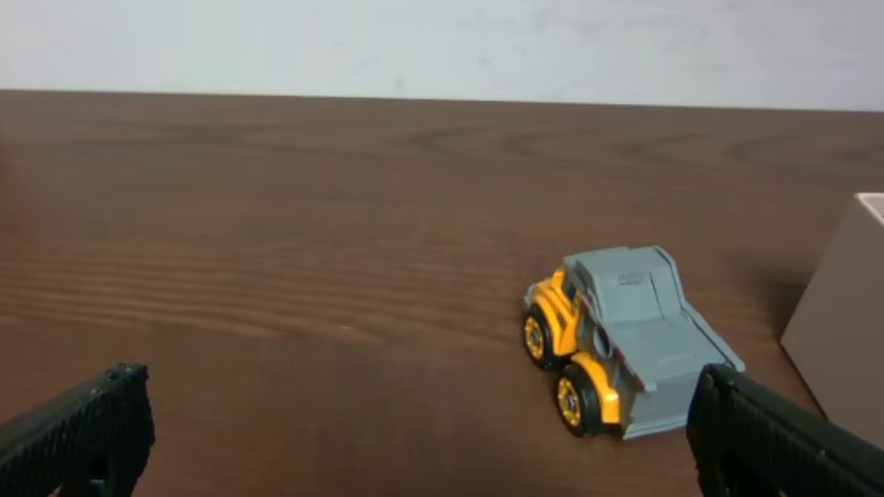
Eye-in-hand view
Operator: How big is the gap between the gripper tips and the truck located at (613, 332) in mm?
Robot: 178 millimeters.
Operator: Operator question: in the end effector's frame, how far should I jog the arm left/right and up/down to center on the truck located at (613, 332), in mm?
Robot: Right 89 millimeters, down 90 millimeters.
